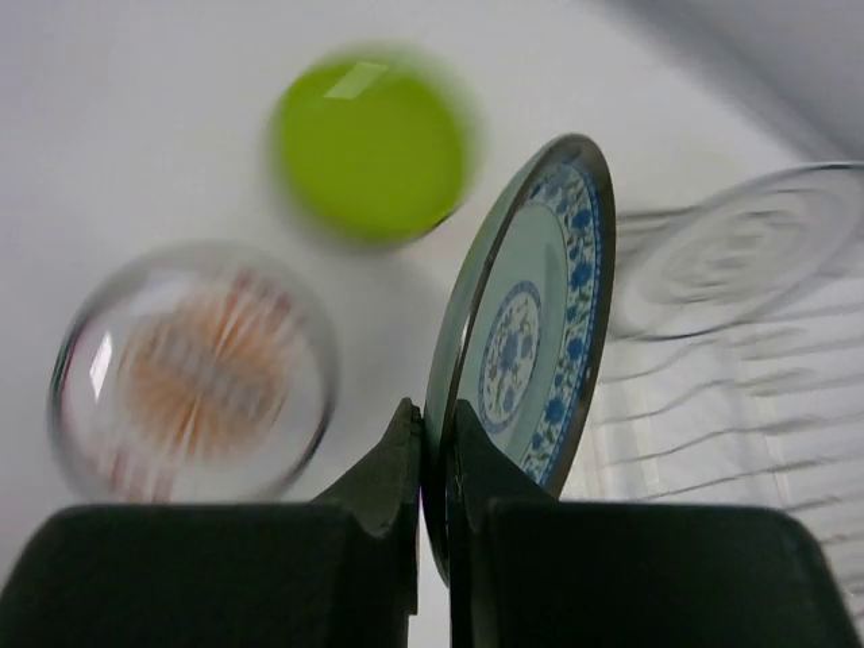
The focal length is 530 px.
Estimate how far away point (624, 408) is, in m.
0.425
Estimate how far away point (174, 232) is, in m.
0.397
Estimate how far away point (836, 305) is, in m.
0.473
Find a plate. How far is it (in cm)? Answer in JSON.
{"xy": [193, 384], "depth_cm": 37.3}
